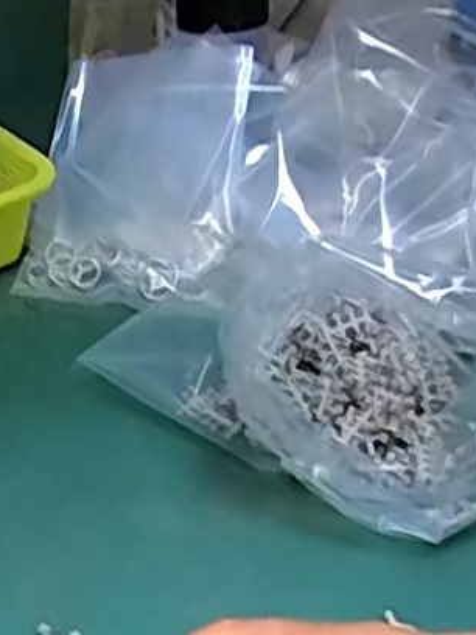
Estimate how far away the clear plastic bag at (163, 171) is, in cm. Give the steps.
Edge pixels: (189, 35), (117, 302)
Actual size ≈ 19.6 cm
Size in the image = sqrt((189 - 117)^2 + (302 - 35)^2) = 277 px
Focal length ≈ 1000 px
Distance from the camera = focal length * actual size / size in the image = 1000 * 19.6 / 277 = 70.8 cm
